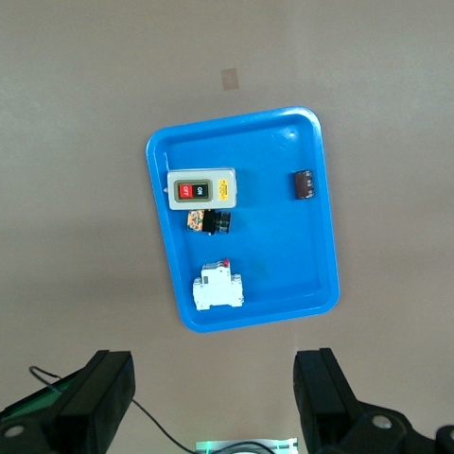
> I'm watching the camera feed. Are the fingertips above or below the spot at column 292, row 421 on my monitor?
Above
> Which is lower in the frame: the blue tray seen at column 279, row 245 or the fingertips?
The fingertips
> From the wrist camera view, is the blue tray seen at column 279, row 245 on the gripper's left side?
No
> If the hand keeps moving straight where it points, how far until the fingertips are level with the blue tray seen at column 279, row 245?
About 44 cm
